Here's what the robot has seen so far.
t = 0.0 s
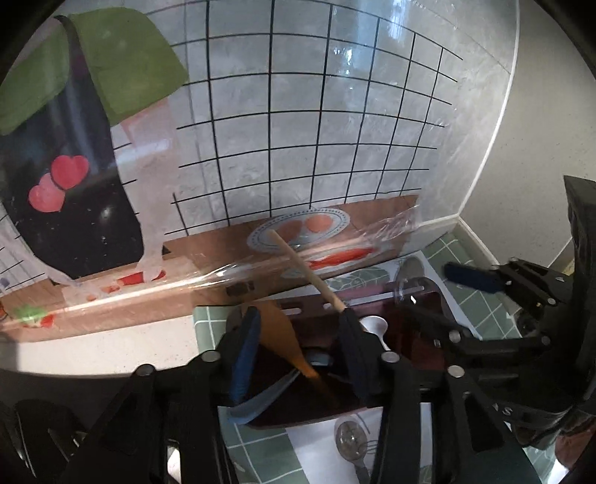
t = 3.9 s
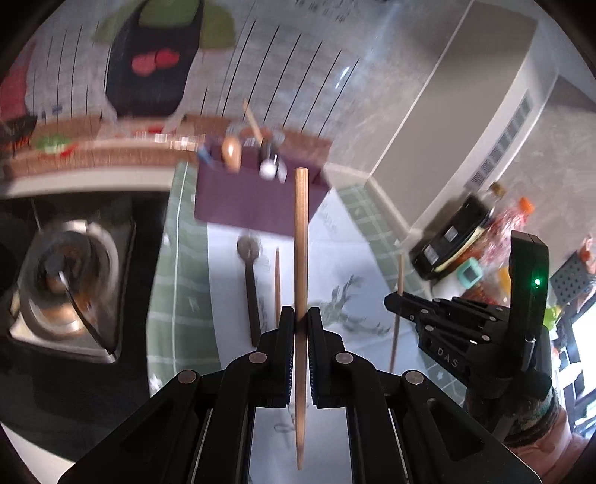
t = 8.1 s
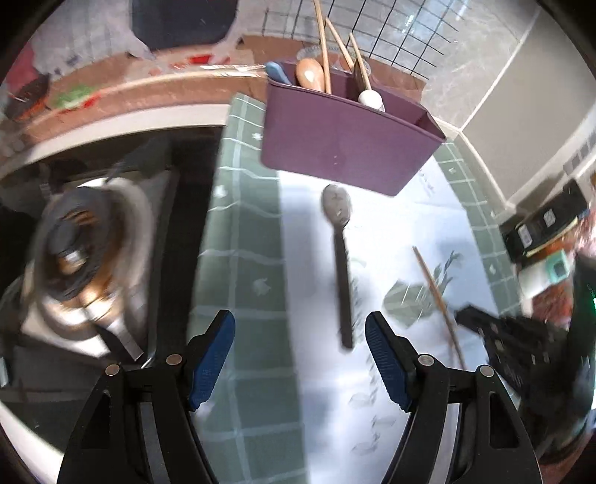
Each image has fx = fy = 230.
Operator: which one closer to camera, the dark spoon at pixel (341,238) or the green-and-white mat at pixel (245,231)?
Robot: The green-and-white mat
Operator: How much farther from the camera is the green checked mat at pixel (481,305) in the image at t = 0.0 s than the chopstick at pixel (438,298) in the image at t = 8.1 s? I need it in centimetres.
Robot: 5.2 cm
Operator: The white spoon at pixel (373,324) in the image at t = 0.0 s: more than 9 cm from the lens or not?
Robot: Yes
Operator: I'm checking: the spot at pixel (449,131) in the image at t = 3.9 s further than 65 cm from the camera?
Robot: No
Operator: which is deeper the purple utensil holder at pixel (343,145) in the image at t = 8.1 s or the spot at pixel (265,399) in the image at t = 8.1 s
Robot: The purple utensil holder at pixel (343,145) in the image at t = 8.1 s
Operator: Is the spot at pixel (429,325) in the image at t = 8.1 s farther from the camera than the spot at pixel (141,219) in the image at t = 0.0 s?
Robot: Yes
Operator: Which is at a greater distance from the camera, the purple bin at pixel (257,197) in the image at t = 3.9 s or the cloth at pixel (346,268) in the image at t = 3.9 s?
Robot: The cloth
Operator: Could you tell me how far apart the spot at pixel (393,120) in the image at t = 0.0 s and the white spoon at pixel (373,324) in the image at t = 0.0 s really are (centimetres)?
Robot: ~18.5 cm
